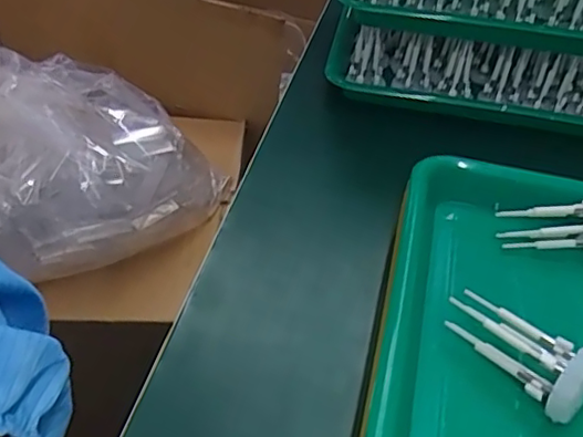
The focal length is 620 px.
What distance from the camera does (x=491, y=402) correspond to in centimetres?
32.1

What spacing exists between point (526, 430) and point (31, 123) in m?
0.528

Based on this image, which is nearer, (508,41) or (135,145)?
(508,41)

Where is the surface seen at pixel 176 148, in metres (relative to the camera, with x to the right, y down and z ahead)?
(-0.125, -0.077, 0.675)

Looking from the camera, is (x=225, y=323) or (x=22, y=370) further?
(x=225, y=323)

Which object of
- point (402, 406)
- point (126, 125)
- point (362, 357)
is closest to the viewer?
point (402, 406)

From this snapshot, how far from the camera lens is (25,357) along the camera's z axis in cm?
27.1

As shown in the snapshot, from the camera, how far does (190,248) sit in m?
0.731

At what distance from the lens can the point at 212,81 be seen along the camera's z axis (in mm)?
846

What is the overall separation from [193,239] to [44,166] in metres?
0.194

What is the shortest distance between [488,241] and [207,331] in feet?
0.633

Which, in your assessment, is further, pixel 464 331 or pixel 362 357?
pixel 362 357

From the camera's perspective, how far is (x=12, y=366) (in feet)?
0.876

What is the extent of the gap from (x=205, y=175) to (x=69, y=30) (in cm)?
33.0

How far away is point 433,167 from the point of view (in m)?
0.428

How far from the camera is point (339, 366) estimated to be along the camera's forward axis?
382 mm

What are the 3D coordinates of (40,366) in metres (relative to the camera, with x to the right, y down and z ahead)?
(-0.109, 0.063, 0.281)

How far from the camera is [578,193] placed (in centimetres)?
40.5

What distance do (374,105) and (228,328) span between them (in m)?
0.253

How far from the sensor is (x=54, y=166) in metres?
0.611

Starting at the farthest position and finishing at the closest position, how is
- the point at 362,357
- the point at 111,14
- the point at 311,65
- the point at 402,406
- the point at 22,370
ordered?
1. the point at 111,14
2. the point at 311,65
3. the point at 362,357
4. the point at 402,406
5. the point at 22,370

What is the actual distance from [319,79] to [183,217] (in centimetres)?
23.6

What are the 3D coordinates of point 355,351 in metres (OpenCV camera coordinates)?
(0.039, 0.080, 0.390)
